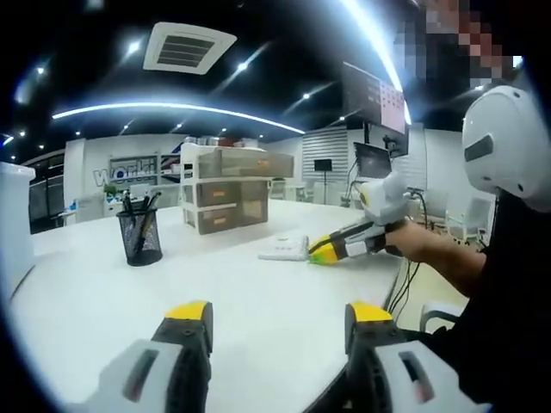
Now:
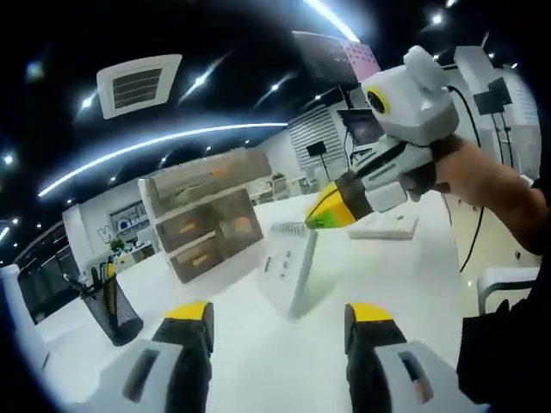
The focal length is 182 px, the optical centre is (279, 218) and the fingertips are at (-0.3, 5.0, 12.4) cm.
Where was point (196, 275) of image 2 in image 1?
[213, 231]
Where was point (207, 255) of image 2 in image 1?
[226, 219]
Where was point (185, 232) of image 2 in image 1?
[216, 197]
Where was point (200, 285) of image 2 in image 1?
[214, 239]
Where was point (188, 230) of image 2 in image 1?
[219, 196]
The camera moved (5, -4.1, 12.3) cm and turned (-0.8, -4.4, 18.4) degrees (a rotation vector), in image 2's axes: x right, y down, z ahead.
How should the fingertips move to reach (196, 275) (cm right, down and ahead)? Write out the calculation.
In image 1: (213, 231)
Lens distortion: too large to triangulate
Depth ~ 32.7 cm
Right of the camera ~ -16.6 cm
Down from the camera ~ 11.6 cm
From the fingertips = (right, down, depth) - fingertips = (-16.6, 11.6, 32.7) - (-0.3, 5.0, 12.4) = (-16.3, 6.6, 20.3) cm
Between the fingers? no
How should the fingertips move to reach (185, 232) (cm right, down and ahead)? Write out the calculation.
In image 1: (216, 197)
Lens distortion: too large to triangulate
Depth ~ 32.1 cm
Right of the camera ~ -18.3 cm
Down from the camera ~ 2.8 cm
From the fingertips = (right, down, depth) - fingertips = (-18.3, 2.8, 32.1) - (-0.3, 5.0, 12.4) = (-18.0, -2.2, 19.7) cm
Between the fingers? no
